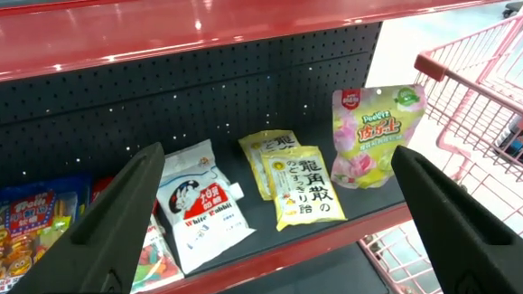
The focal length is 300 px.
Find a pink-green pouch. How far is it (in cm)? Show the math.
Pixel: (377, 136)
Edge pixels: (333, 135), (411, 137)
Size in pixels = √((411 - 333)² + (137 - 135)²) = 78 px
Actual size ≈ 15.2 cm
Distance = focal length · actual size / size in pixels = 300 · 15.2 / 78 = 58.5 cm
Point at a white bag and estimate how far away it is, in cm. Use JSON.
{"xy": [199, 213], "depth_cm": 52.6}
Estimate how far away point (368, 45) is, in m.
0.669
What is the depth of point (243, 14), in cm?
21.2
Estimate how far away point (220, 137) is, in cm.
68.3
